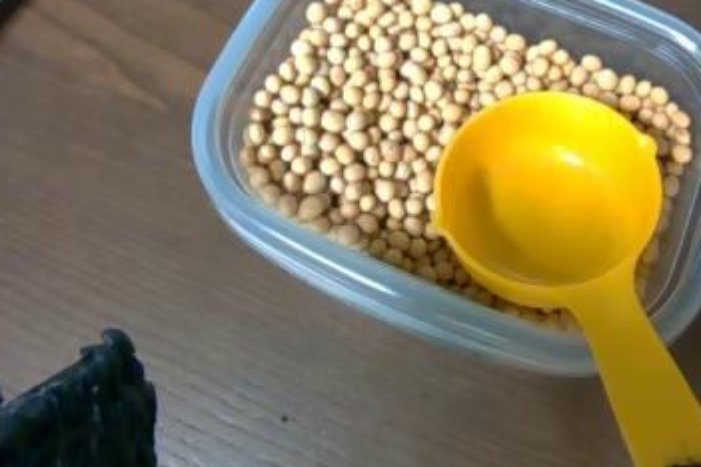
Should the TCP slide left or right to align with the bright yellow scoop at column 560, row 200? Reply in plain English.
Confirmed: right.

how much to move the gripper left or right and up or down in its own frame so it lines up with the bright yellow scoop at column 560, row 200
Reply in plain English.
Go 3.6 cm to the right and 3.2 cm down.

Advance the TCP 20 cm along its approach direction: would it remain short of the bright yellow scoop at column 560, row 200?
Nope.

